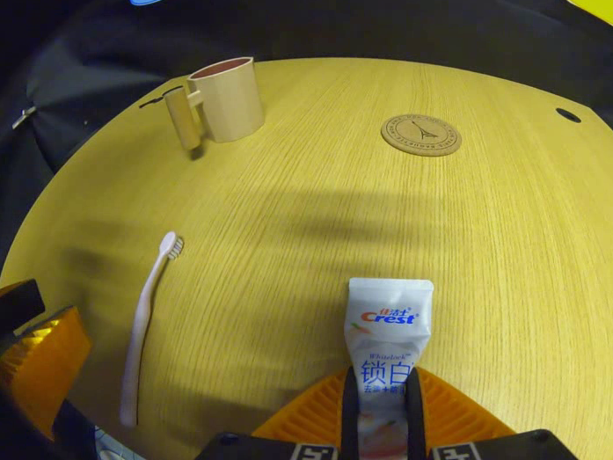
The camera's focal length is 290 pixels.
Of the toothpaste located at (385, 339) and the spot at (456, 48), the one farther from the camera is the spot at (456, 48).
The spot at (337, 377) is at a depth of 5in.
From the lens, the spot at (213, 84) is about 10in away.
